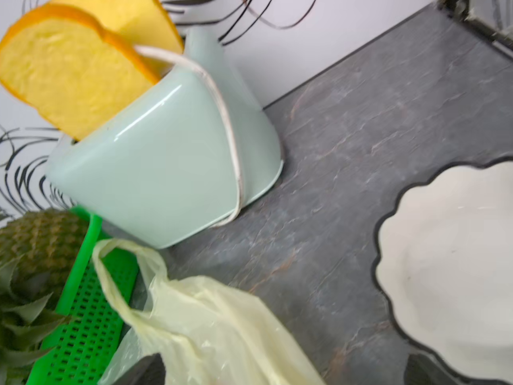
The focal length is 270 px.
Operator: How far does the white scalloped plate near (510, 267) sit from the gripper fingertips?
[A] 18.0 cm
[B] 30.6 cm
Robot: [A]
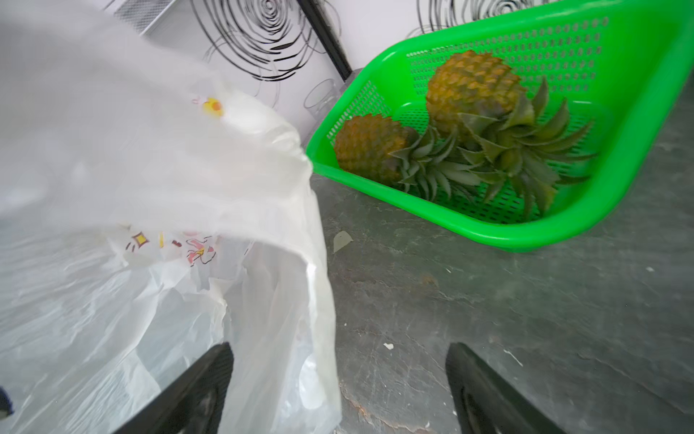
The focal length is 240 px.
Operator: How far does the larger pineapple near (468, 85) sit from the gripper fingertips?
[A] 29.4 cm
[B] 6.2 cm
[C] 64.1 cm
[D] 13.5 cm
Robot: [A]
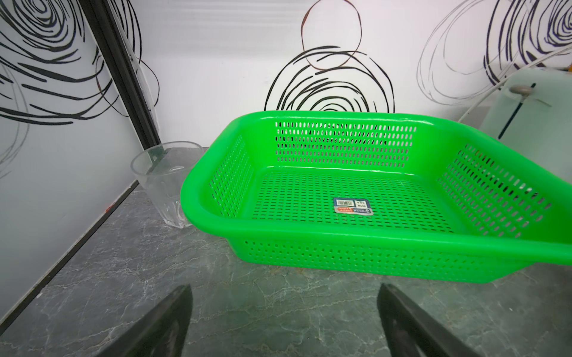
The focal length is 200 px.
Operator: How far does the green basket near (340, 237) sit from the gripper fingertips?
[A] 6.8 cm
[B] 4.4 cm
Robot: [A]
